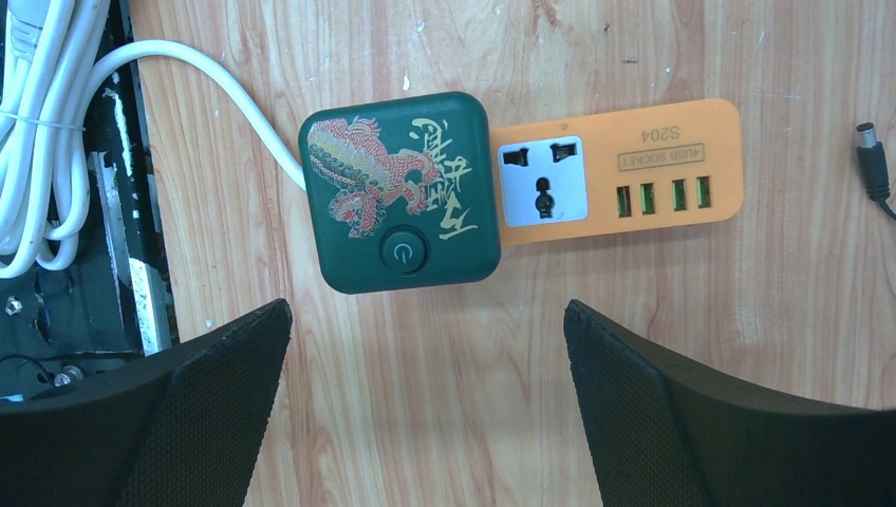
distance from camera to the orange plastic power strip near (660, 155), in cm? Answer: The depth is 18.1 centimetres.
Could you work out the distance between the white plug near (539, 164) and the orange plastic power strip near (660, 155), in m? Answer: About 0.048 metres apart.
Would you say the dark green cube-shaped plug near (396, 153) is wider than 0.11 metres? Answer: no
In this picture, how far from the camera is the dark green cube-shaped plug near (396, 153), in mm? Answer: It's 131 millimetres away.
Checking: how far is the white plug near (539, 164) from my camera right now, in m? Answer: It's about 0.186 metres away.
